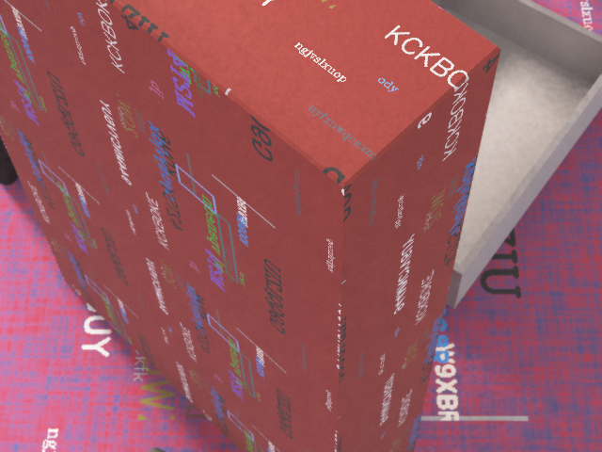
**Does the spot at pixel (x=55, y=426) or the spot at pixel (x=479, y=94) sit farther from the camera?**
the spot at pixel (x=55, y=426)

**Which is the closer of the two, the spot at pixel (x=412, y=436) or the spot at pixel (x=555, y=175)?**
the spot at pixel (x=412, y=436)

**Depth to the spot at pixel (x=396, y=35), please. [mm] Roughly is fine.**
261 mm

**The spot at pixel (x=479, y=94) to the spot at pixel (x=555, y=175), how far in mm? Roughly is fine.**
342 mm

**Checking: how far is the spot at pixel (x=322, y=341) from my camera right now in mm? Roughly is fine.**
321 mm

